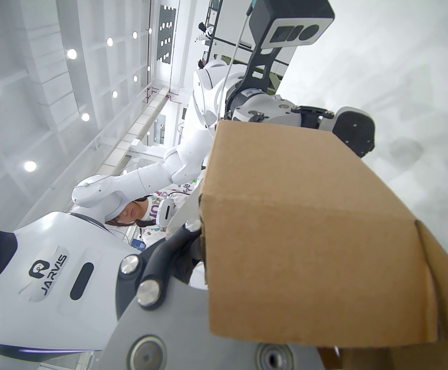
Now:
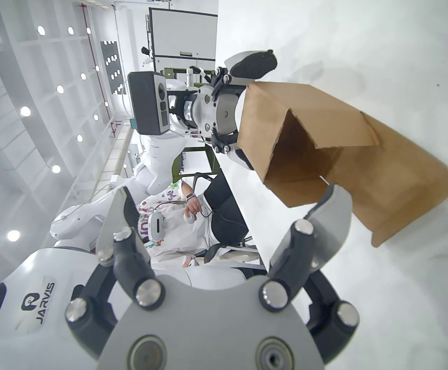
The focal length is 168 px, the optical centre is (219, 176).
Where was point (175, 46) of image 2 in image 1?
[235, 32]
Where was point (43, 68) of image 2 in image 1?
[99, 16]
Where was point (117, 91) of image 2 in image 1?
[162, 59]
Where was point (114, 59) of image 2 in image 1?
[168, 25]
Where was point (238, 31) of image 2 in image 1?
[330, 55]
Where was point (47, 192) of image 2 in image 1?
[72, 136]
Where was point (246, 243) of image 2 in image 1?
hidden
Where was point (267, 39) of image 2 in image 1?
[371, 84]
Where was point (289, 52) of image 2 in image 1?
[398, 115]
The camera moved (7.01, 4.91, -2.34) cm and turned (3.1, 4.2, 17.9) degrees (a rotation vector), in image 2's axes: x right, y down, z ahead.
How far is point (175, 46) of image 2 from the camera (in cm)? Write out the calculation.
In image 1: (235, 32)
Lens distortion: too large to triangulate
Depth by eye ≈ 134.8 cm
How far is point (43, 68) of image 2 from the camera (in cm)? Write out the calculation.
In image 1: (99, 16)
Lens distortion: too large to triangulate
Depth by eye ≈ 375.6 cm
